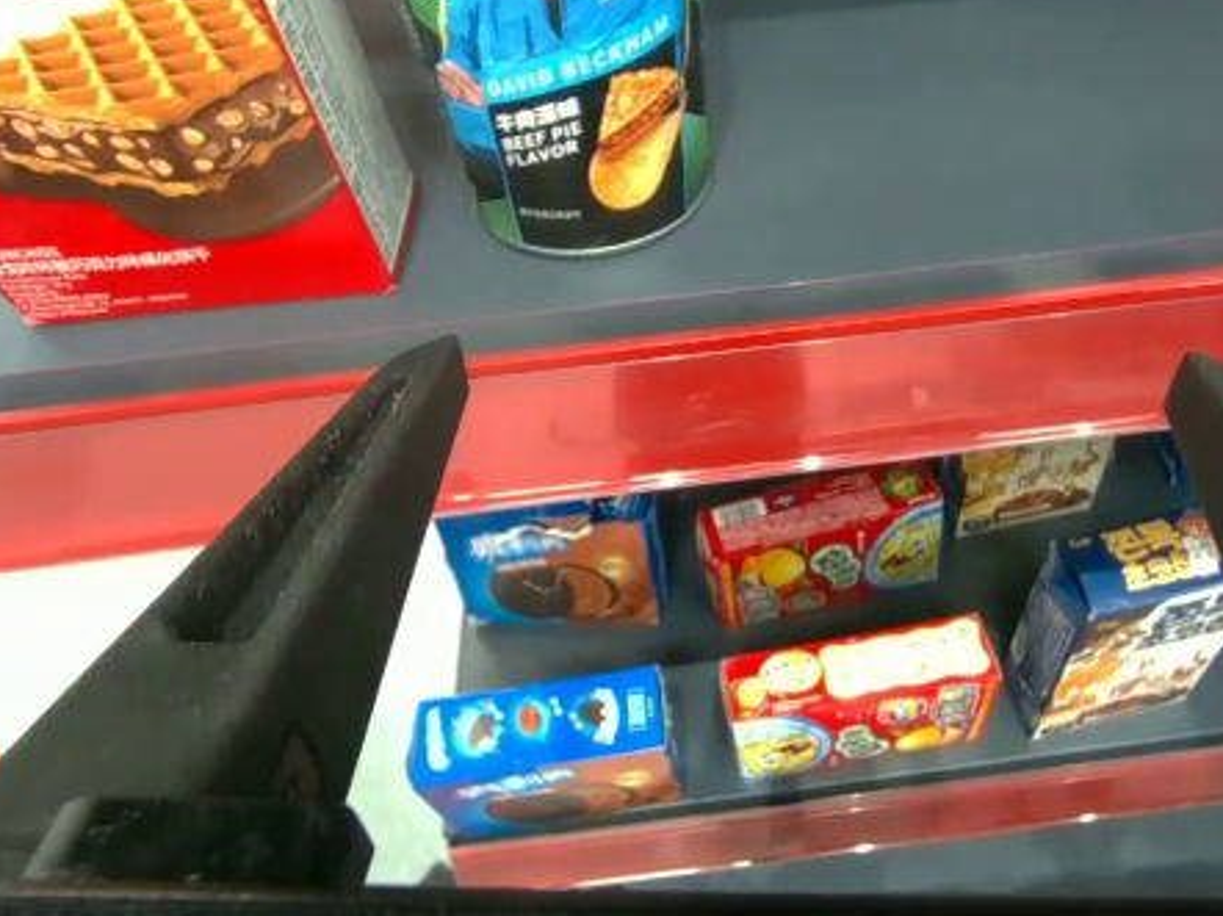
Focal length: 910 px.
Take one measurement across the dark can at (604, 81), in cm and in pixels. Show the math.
Real size: about 6.1 cm
Opposite edges: (438, 90), (700, 77)
Size in the image = sqrt((700 - 438)^2 + (90 - 77)^2) = 262 px
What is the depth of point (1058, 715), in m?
0.536
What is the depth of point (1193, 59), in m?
0.280
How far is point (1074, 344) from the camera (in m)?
0.228
